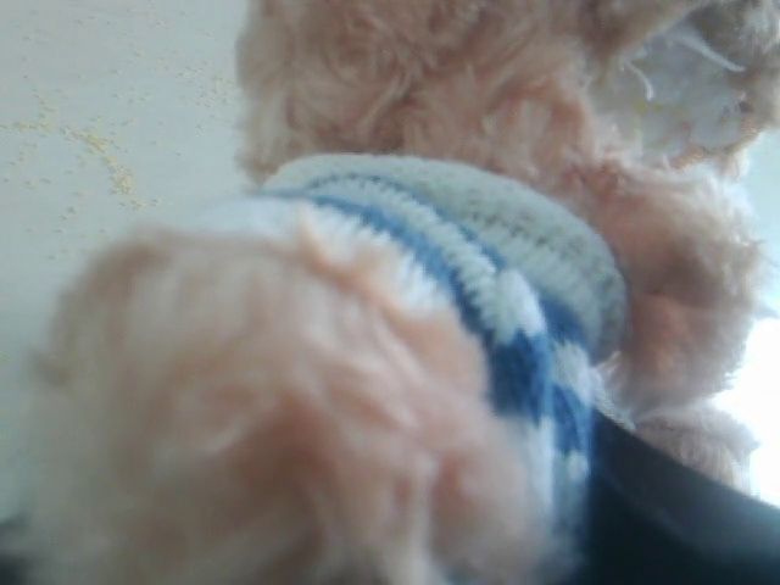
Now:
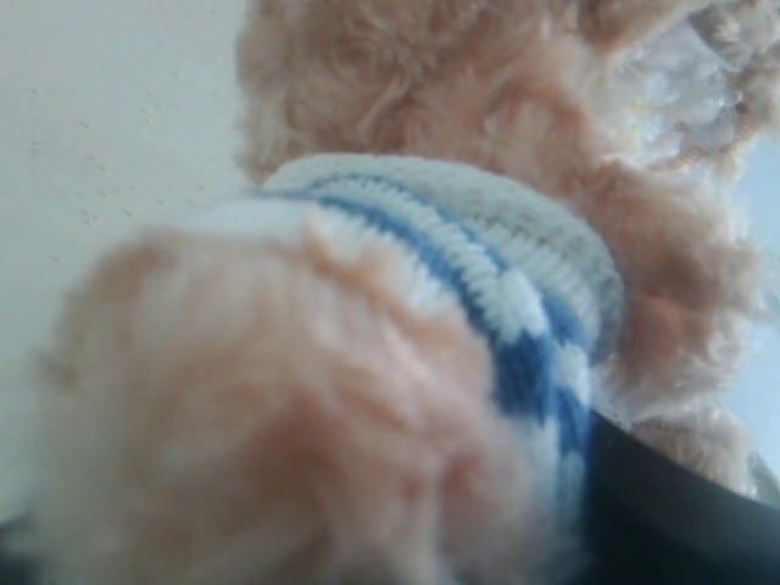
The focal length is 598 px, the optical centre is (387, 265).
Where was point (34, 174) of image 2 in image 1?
out of view
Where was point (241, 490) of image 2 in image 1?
moved
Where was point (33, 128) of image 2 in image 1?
out of view
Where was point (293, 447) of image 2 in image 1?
moved
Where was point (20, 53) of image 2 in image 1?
out of view
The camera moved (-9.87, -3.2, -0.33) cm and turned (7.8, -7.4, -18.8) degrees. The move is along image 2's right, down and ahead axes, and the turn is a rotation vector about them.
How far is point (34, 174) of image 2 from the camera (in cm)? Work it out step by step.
In image 1: out of view, so can't triangulate
Depth ≈ 24.0 cm
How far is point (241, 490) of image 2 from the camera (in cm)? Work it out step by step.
In image 1: it moved, so can't triangulate
Depth ≈ 5.9 cm
